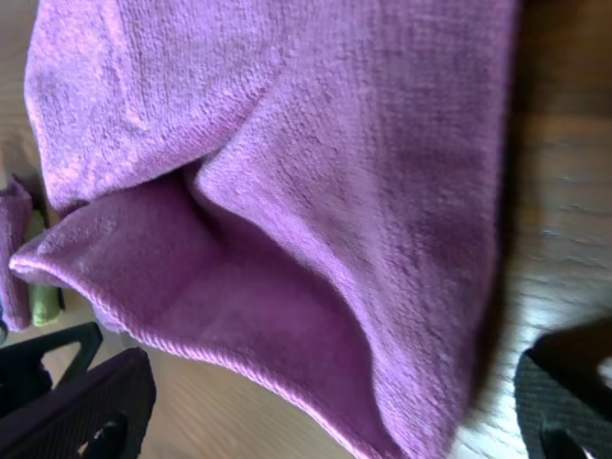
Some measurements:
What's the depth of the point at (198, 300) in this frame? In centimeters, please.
14.1 centimeters
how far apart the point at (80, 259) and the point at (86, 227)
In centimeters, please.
1.6 centimeters
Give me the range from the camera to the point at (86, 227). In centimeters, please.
15.6 centimeters
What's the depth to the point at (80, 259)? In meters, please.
0.145 meters
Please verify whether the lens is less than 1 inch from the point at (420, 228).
no
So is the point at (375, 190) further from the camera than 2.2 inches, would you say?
yes
